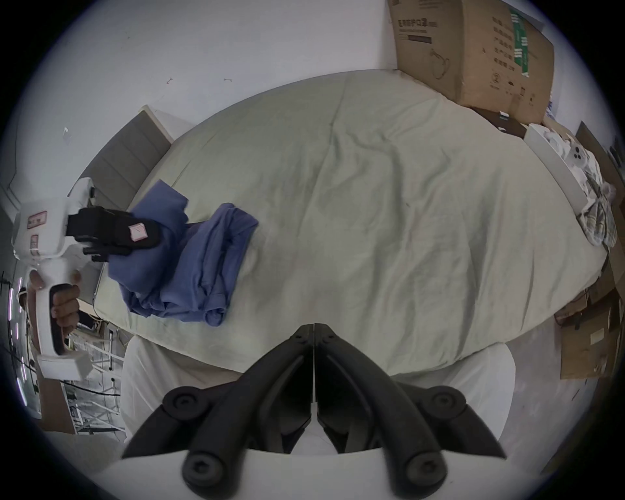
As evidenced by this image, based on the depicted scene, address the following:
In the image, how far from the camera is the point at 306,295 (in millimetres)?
201

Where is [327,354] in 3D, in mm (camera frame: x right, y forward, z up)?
(7, 75, -47)

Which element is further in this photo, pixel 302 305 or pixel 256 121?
pixel 256 121

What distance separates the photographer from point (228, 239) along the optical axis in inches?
9.68

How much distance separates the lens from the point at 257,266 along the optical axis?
23.4 centimetres

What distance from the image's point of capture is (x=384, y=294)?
179 millimetres

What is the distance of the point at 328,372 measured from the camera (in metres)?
0.073

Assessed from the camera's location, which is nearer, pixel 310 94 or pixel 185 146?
pixel 310 94

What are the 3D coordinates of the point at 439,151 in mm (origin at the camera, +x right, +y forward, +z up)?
(226, 248, 176)

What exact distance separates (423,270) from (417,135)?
27.9 centimetres

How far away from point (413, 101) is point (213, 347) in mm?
708

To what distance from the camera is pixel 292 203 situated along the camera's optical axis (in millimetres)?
267

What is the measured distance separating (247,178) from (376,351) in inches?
13.87

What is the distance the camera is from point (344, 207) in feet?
0.786

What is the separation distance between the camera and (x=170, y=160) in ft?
2.096

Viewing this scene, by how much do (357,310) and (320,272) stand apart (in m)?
0.060

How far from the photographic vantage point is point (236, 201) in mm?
309

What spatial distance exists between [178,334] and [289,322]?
192mm

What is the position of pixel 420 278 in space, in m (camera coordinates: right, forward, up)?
(0.116, 0.174, -0.030)

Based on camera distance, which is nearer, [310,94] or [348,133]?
[348,133]

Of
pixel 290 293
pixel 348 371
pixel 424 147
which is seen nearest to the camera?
pixel 348 371

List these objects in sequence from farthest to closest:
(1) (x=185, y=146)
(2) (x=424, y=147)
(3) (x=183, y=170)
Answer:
(1) (x=185, y=146), (3) (x=183, y=170), (2) (x=424, y=147)

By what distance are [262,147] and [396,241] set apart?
36.2 centimetres
